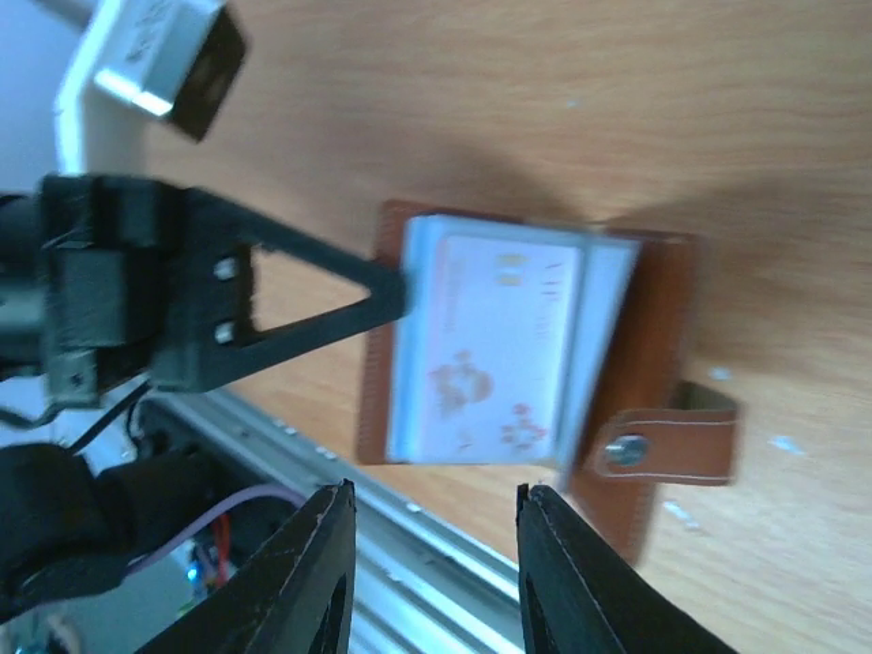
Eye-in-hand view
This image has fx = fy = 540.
Work out the vector from the gripper's fingertips to the pale VIP card, giving x, y, z in centimetres along the camera axes x right, y down, z forward.
(2.5, -4.4, 10.6)
